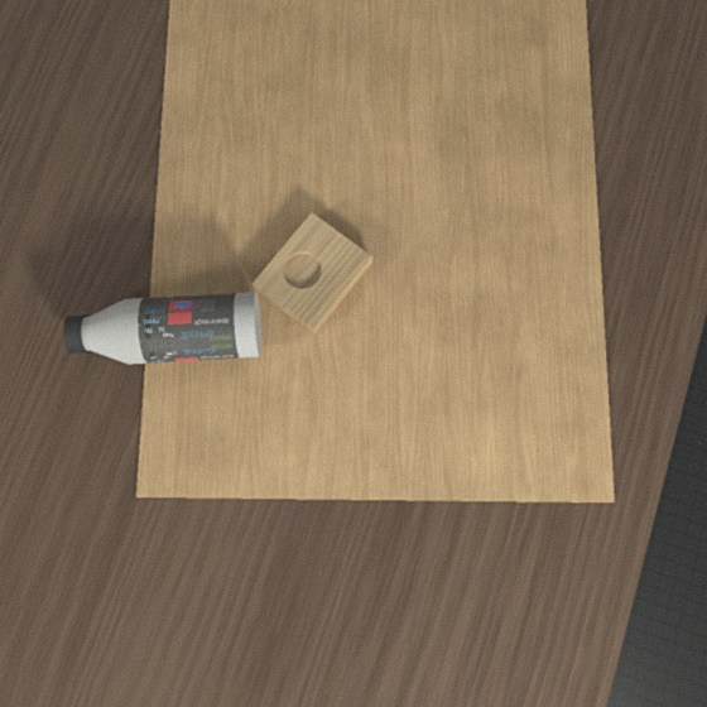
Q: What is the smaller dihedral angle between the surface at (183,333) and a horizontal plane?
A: about 24°
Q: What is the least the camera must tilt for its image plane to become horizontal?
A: about 12°
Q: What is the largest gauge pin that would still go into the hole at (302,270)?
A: about 3.1 centimetres
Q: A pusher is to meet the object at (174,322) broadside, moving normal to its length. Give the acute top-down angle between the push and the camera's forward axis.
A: about 3°
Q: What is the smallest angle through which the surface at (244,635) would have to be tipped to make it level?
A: about 0°
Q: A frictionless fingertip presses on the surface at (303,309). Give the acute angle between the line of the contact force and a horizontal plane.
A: about 89°
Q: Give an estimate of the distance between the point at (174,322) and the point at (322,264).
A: about 12.8 centimetres
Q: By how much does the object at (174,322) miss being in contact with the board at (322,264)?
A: about 0.7 centimetres
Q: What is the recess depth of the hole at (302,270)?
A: about 0.5 centimetres
